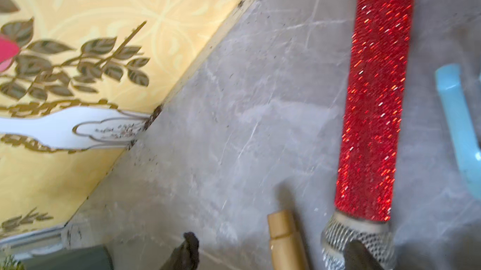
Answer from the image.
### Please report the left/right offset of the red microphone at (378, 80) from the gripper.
right by 7.6 centimetres

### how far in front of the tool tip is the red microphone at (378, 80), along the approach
9.3 centimetres

